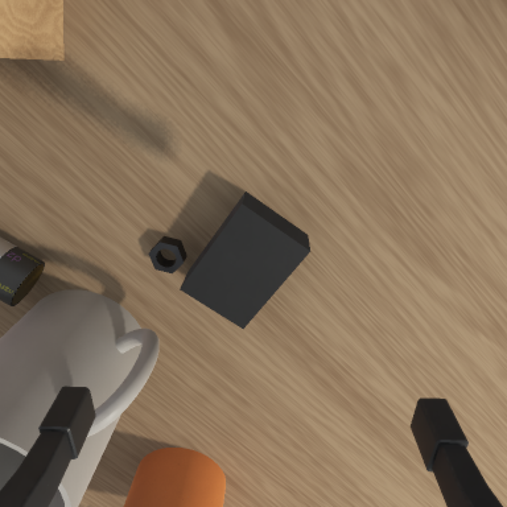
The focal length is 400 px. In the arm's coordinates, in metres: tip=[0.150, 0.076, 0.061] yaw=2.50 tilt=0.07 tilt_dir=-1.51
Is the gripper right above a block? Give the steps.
Block: pixel (246, 262)
Going straight down, the gripper lands at: (265, 266)
Offset right in the image ≈ -0.011 m
Offset up in the image ≈ 0.002 m
Image right, in the arm's axes = (cos(yaw), sin(yaw)) = (cos(2.50), sin(2.50)) = (-0.801, 0.598)
Image up, in the arm's axes = (-sin(yaw), cos(yaw)) = (-0.598, -0.801)
Move = offset right · image right + offset up · image up = -0.011 · (-0.801, 0.598) + 0.002 · (-0.598, -0.801) = (0.008, -0.008) m
Target = tip + move = (0.150, 0.076) + (0.008, -0.008) = (0.158, 0.068) m
Length of the move = √(0.008² + (-0.008)²) = 0.011 m
Lined up (within 0.02 m)? 0.011 < 0.02, so yes
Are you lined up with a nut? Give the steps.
Nut: pixel (164, 262)
Going straight down, the gripper lands at: (265, 266)
Offset right in the image ≈ -0.064 m
Offset up in the image ≈ -0.011 m
Image right, in the arm's axes = (cos(yaw), sin(yaw)) = (cos(2.50), sin(2.50)) = (-0.801, 0.598)
Image up, in the arm's axes = (-sin(yaw), cos(yaw)) = (-0.598, -0.801)
Move = offset right · image right + offset up · image up = -0.064 · (-0.801, 0.598) + (-0.011) · (-0.598, -0.801) = (0.058, -0.029) m
Target = tip + move = (0.150, 0.076) + (0.058, -0.029) = (0.208, 0.047) m
Length of the move = √(0.058² + (-0.029)²) = 0.065 m
Lined up (within 0.02 m)? 0.065 ≥ 0.02, so no
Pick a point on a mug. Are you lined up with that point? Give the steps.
Mug: pixel (23, 395)
Going straight down, the gripper lands at: (265, 266)
Offset right in the image ≈ -0.110 m
Offset up in the image ≈ -0.041 m
Image right, in the arm's axes = (cos(yaw), sin(yaw)) = (cos(2.50), sin(2.50)) = (-0.801, 0.598)
Image up, in the arm's axes = (-sin(yaw), cos(yaw)) = (-0.598, -0.801)
Move = offset right · image right + offset up · image up = -0.110 · (-0.801, 0.598) + (-0.041) · (-0.598, -0.801) = (0.113, -0.033) m
Target = tip + move = (0.150, 0.076) + (0.113, -0.033) = (0.263, 0.043) m
Length of the move = √(0.113² + (-0.033)²) = 0.118 m
Lined up (within 0.02 m)? 0.118 ≥ 0.02, so no
